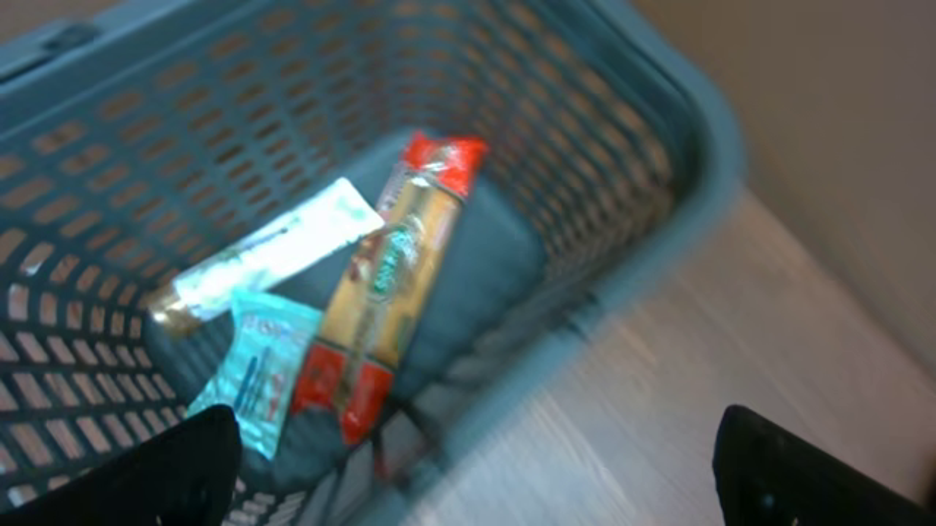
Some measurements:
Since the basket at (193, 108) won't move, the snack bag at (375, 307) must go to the left in the image to meet it.
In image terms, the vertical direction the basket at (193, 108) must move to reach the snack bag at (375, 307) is down.
